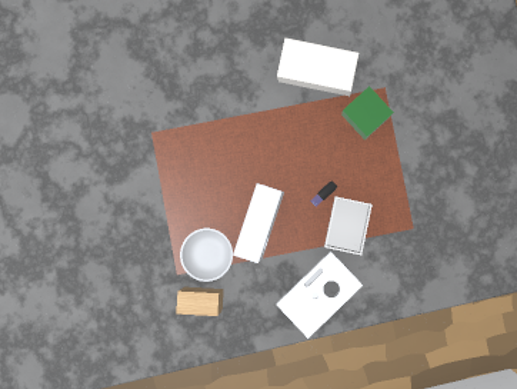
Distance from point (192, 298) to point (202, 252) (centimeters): 7.6 cm
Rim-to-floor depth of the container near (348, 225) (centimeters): 3.1 cm
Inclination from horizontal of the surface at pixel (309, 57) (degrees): 0 deg
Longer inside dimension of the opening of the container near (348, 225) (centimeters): 7.1 cm
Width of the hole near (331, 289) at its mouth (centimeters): 2.5 cm
